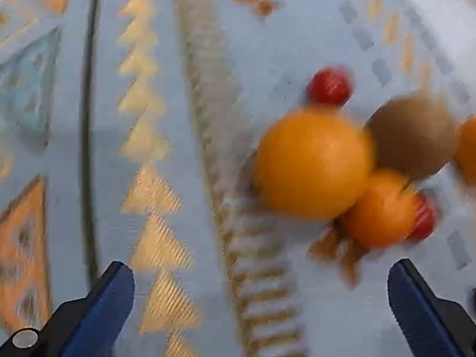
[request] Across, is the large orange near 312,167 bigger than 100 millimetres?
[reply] no
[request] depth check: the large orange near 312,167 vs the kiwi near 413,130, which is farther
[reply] kiwi
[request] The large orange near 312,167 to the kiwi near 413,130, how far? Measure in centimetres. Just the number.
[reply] 8.2
